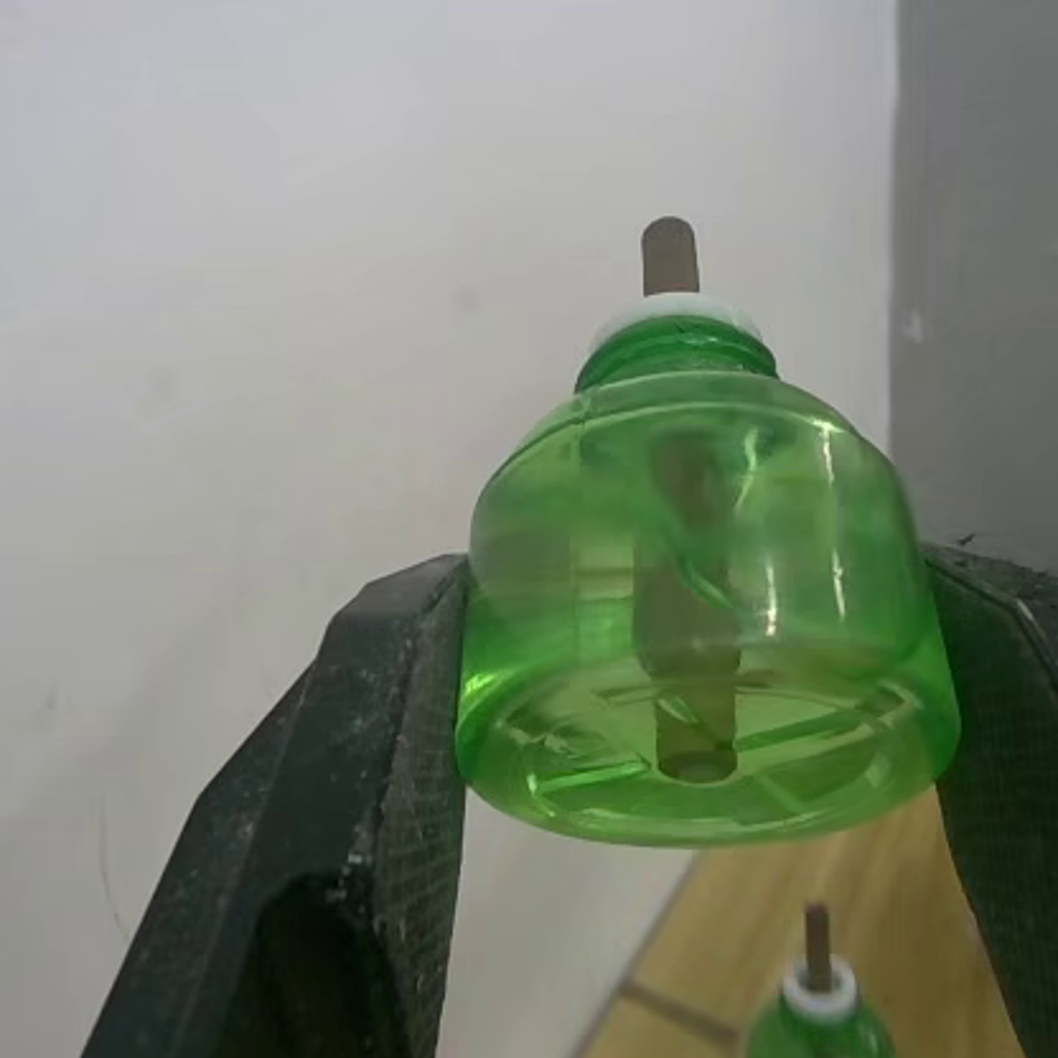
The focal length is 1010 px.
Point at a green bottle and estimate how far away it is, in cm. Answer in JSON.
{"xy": [703, 647], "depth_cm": 7.5}
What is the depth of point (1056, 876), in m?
0.067
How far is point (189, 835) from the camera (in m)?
0.063
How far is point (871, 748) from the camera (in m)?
0.085
